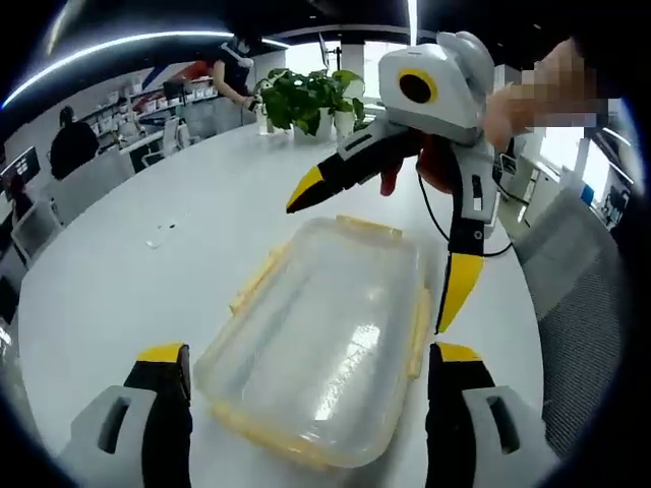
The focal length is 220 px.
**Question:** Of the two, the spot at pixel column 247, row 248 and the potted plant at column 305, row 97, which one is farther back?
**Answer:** The potted plant at column 305, row 97.

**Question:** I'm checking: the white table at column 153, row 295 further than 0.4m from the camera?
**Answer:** Nope.

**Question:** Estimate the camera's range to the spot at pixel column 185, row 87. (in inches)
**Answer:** Roughly 99.6in.

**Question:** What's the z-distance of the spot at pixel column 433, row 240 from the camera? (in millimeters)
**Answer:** Roughly 288mm.

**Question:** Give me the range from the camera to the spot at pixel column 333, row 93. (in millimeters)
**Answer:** Roughly 559mm.

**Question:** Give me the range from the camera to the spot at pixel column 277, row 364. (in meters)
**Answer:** Roughly 0.161m.

